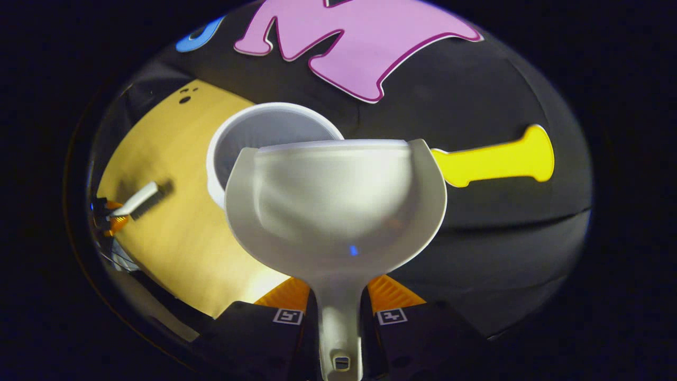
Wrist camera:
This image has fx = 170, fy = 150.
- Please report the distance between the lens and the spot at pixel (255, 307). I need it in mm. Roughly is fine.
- Roughly 66 mm.
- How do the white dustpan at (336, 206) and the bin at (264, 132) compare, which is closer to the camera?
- The nearer one is the white dustpan.
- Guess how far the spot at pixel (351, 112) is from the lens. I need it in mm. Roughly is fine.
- 328 mm, roughly.
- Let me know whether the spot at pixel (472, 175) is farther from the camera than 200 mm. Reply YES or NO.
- YES
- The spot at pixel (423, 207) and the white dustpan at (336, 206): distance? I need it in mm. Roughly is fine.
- I get 92 mm.
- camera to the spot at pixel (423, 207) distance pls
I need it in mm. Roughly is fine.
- Roughly 156 mm from the viewpoint.
